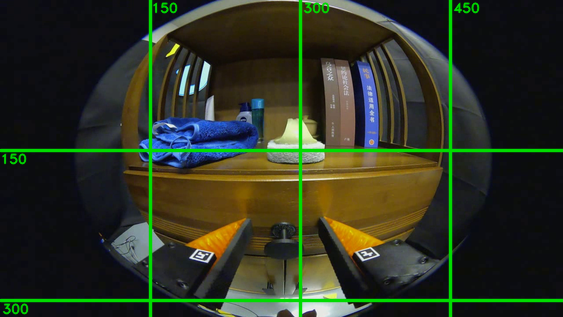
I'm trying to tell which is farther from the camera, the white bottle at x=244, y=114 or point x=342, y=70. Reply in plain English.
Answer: Looks like the white bottle at x=244, y=114.
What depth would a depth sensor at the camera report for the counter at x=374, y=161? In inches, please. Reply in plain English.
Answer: It's 6.4 inches away.
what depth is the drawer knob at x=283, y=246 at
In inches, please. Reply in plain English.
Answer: Looks like 4.0 inches.
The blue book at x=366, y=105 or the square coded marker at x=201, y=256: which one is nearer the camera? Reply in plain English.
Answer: The square coded marker is closest.
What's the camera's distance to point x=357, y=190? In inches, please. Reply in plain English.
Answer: About 4.9 inches from the camera.
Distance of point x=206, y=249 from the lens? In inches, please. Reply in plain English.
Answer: Roughly 2.9 inches.
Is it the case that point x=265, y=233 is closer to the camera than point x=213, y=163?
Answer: Yep
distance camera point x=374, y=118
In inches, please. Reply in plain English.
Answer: Around 10.8 inches.
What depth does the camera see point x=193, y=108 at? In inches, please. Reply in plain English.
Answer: The depth is 13.4 inches.
